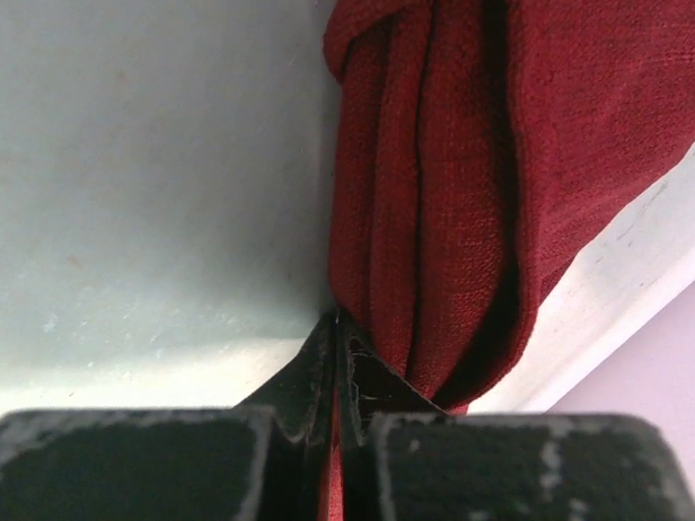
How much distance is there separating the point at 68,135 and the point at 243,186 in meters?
0.032

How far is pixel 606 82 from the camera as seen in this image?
10.8 cm

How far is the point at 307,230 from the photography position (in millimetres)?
114

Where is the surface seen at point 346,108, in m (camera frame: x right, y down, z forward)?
(0.000, -0.028, 0.089)

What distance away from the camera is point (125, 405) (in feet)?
0.388

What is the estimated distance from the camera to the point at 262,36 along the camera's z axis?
75 mm

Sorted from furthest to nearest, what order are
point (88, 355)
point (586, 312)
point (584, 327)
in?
point (584, 327), point (586, 312), point (88, 355)

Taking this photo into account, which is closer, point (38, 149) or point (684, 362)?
point (38, 149)

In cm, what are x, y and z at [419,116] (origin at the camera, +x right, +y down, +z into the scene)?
(1.3, -2.6, 8.9)

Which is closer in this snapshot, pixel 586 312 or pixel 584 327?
pixel 586 312

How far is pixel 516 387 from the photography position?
0.453m

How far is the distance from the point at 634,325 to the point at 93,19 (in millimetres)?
794

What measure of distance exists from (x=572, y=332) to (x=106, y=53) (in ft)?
1.445

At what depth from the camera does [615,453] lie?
0.106 ft

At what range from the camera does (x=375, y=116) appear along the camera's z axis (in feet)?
0.297

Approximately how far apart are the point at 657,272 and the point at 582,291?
19.9cm

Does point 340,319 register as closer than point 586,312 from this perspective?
Yes

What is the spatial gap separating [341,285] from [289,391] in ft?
0.135

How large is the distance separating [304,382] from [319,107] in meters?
0.051

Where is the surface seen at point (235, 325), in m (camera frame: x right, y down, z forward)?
(-0.029, 0.016, 0.122)

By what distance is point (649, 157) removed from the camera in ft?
0.467

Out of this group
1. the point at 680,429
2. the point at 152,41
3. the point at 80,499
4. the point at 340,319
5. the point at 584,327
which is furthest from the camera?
the point at 680,429

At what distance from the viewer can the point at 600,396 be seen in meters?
0.818
